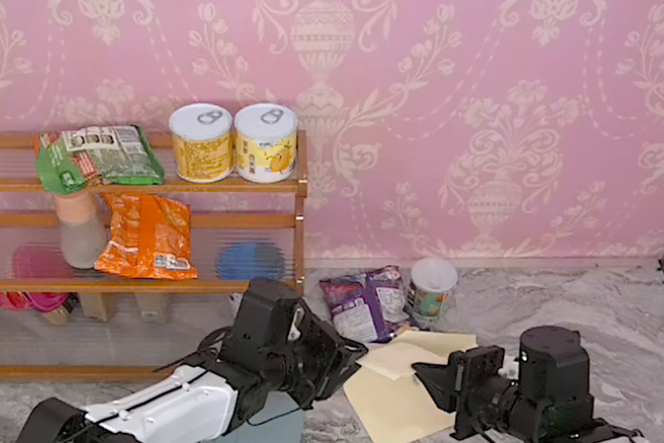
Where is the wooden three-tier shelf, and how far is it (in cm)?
(23, 213), 117.9 cm
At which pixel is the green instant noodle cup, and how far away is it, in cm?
(432, 279), 112.1 cm
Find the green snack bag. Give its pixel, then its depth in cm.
(69, 163), 88.3 cm
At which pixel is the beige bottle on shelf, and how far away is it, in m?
(84, 234), 0.986 m
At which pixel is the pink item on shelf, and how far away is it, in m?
(29, 263), 1.053 m
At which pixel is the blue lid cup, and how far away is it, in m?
(253, 259), 1.078 m
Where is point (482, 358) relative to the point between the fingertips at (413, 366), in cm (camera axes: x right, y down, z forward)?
5.9, -1.1, -8.8
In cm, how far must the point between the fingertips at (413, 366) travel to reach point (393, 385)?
14.9
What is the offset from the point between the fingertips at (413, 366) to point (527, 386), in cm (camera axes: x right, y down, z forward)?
8.3, 1.4, -16.4
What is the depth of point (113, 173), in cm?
88.4
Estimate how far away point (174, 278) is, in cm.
99.3
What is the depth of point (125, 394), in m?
1.071
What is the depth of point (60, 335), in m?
1.137
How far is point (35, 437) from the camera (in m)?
0.563
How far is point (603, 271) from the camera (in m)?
1.225
